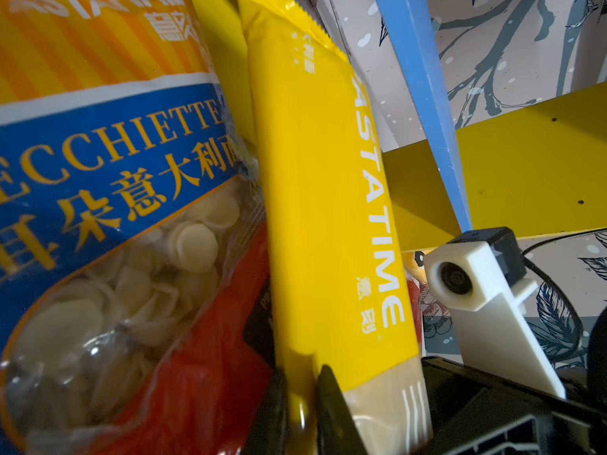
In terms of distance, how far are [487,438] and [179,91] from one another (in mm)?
197

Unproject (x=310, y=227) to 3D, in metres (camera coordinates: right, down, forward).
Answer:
(0.003, 0.000, 0.106)

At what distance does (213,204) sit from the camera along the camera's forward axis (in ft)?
0.413

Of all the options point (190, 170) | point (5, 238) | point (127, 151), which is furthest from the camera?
point (190, 170)

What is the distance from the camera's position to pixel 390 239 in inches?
5.28

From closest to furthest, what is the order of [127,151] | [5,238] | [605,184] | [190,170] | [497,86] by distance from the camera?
[5,238] < [127,151] < [190,170] < [605,184] < [497,86]

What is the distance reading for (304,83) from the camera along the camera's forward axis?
0.397 ft

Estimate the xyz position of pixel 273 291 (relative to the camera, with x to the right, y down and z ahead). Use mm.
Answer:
(-11, 22, 101)

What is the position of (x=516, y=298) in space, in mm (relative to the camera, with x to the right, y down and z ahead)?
(115, 36, 146)

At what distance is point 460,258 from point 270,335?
10.9cm

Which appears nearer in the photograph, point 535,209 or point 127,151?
point 127,151

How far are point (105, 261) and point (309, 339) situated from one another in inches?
2.90

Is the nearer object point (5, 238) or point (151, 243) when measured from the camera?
point (5, 238)

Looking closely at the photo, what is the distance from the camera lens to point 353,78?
14.9 centimetres

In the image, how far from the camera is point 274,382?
84 millimetres

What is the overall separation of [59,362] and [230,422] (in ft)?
0.178

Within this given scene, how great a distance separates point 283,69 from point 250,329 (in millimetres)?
101

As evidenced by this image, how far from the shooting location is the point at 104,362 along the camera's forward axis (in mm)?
84

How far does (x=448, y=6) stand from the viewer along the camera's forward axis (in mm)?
484

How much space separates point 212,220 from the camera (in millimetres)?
124

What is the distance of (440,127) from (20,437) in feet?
0.791

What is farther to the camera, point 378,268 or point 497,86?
point 497,86

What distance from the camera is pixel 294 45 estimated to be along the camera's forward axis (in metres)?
0.122
